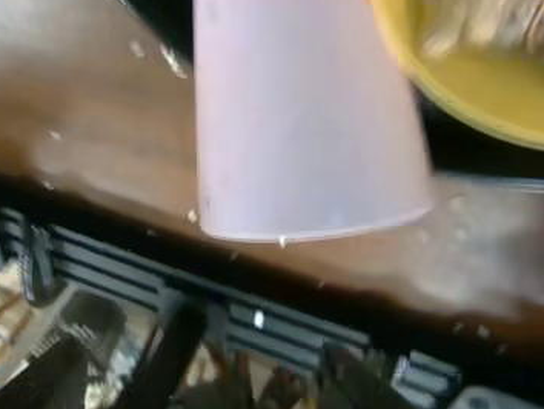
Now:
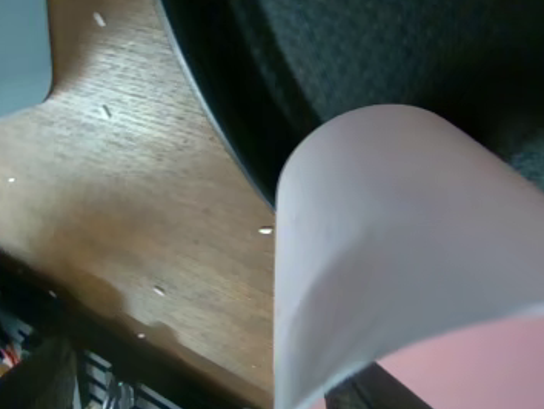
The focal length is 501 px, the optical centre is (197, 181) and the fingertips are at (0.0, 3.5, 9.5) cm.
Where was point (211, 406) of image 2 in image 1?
[120, 235]
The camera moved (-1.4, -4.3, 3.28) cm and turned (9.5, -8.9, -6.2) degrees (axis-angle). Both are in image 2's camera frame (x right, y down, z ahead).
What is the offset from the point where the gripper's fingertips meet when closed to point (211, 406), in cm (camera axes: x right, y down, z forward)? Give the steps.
Same point in image 1: (120, 235)
Lens distortion: small
Without the rotation = (120, 235) rotated by (-9.5, 8.9, 6.2) degrees = (187, 315)
Disparity in y = 315 − 406 = -91 px
Pixels from centre = 315 − 181 = 134 px
Depth = (focal length × move down − pixels from centre × move ahead) / disparity = (501 × (-4.3) − 134 × 3.28) / (-91) = (-2154.3 − 439.52) / (-91) = -2593.82 / (-91) = 28.5 cm
Right of the camera = (x − centre x) × depth / focal length = (211 − 197) × 28.5 / 501 = 0.8 cm
Down from the camera = (y − centre y) × depth / focal length = (406 − 181) × 28.5 / 501 = 12.8 cm
Offset = (right, down, depth) − fingertips = (0.8, 12.8, 28.5) − (0.0, 3.5, 9.5) = (0.8, 9.3, 19.0) cm
Between the fingers? no
